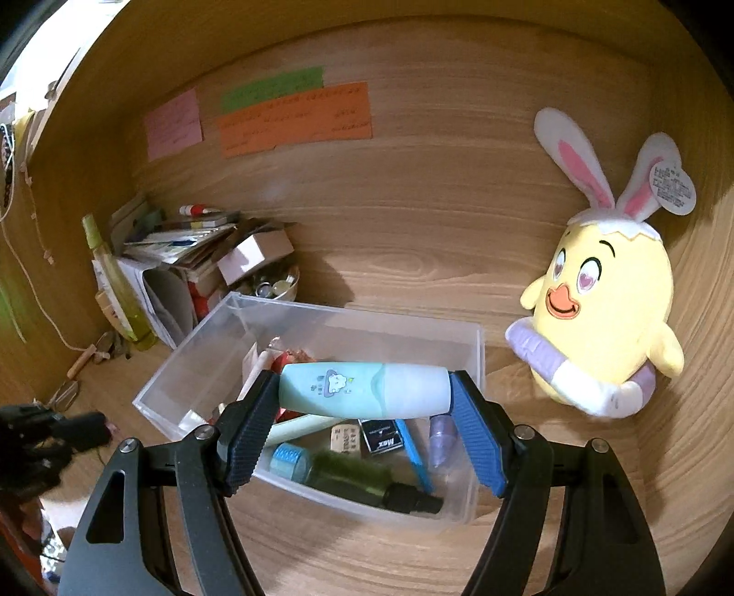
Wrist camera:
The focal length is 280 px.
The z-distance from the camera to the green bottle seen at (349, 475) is 17 cm.
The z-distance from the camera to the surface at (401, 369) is 11 cm.
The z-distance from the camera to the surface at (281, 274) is 34 cm.
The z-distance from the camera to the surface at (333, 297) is 40 cm.
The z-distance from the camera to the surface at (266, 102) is 26 cm.
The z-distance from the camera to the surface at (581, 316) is 17 cm.
